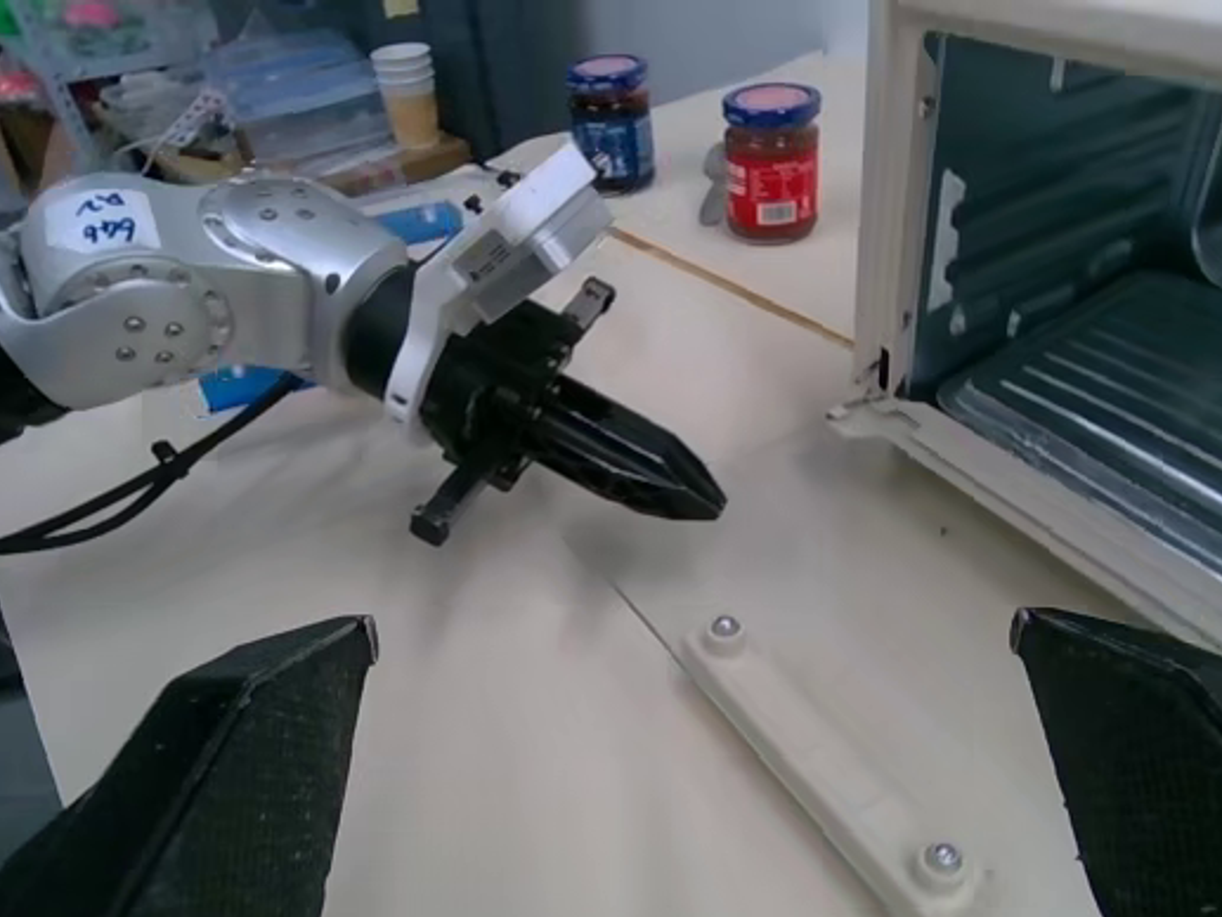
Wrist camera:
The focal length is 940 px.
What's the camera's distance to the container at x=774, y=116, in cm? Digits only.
53
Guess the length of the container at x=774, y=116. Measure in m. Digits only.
0.09
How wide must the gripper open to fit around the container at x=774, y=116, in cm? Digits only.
5
